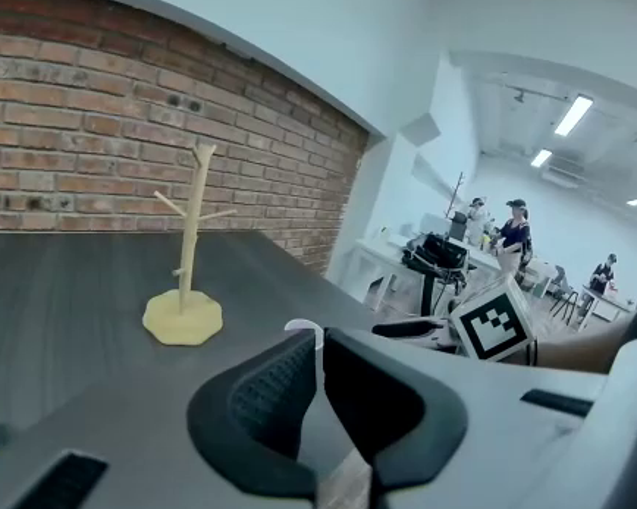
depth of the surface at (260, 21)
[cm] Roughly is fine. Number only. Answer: 44
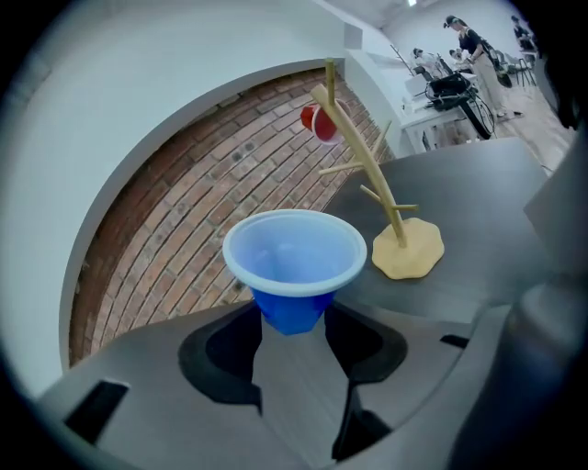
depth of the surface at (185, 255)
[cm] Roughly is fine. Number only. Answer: 44
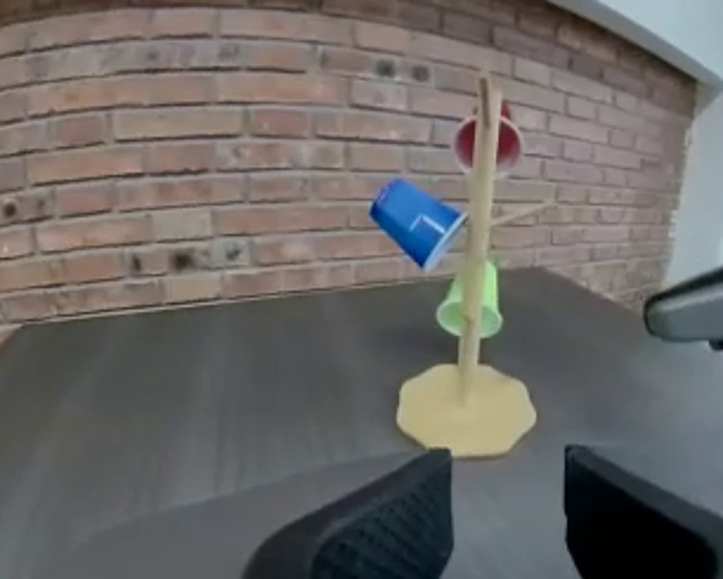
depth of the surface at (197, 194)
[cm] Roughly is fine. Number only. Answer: 67
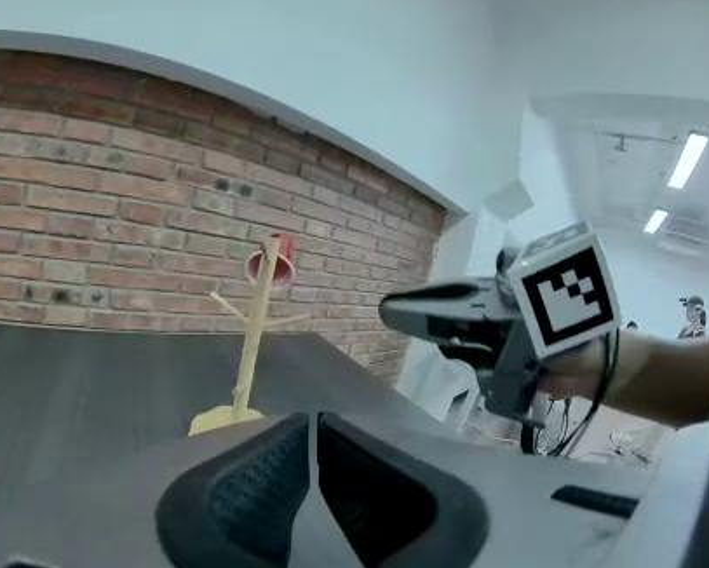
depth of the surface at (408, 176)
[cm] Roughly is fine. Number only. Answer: 100
